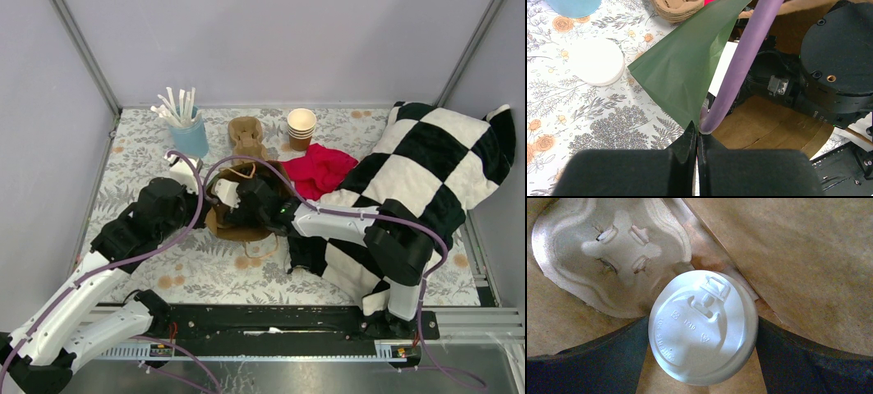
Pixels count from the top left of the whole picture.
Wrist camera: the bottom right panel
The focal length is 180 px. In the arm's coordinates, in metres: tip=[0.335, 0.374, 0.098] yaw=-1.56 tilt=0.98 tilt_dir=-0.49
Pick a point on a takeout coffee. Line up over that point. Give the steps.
Takeout coffee: at (703, 327)
Where the gripper would land: (700, 319)
Error right in the picture ≈ -0.018 m
Error up in the picture ≈ 0.001 m
Picture right, in the arm's axes = (cos(yaw), sin(yaw)) = (cos(-1.56), sin(-1.56)) = (0.011, -1.000)
Picture up, in the arm's axes = (-sin(yaw), cos(yaw)) = (1.000, 0.011)
Move = error right × picture right + error up × picture up = -0.018 × (0.011, -1.000) + 0.001 × (1.000, 0.011) = (0.001, 0.018) m
Target = tip + move = (0.335, 0.374) + (0.001, 0.018) = (0.336, 0.392) m
Distance to move = √(0.001² + 0.018²) = 0.018 m
Lined up to begin with (within 0.02 m)? 0.018 < 0.02, so yes
